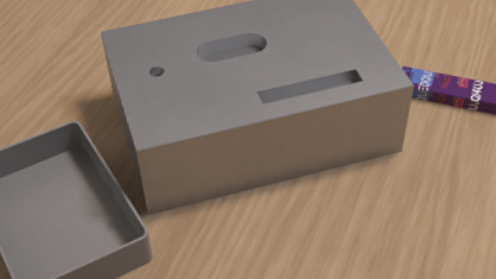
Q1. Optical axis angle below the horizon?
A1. 45 degrees.

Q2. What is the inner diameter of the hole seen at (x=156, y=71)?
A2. 1.1 centimeters.

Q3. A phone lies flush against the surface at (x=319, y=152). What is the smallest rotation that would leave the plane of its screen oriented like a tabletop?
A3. 90 degrees.

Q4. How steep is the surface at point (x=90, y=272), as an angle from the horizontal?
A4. 90 degrees.

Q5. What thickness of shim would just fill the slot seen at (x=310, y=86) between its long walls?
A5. 1.4 centimeters.

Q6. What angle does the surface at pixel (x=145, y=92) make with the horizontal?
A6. 0 degrees.

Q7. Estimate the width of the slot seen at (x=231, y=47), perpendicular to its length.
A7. 2.6 centimeters.

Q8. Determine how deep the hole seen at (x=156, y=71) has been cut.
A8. 0.8 centimeters.

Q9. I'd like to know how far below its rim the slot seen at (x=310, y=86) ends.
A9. 1.0 centimeters.

